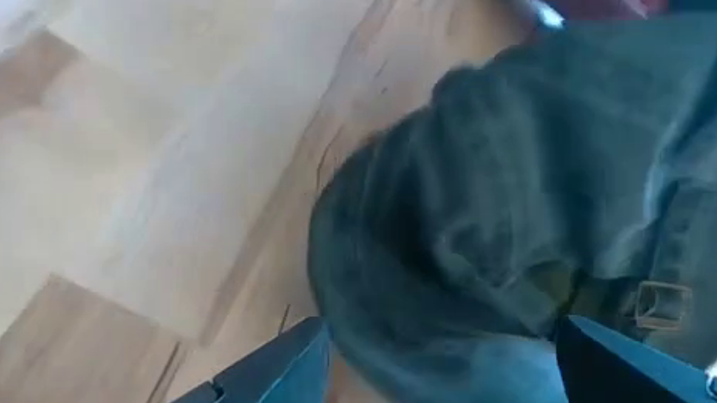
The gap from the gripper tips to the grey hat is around 0.057 metres.
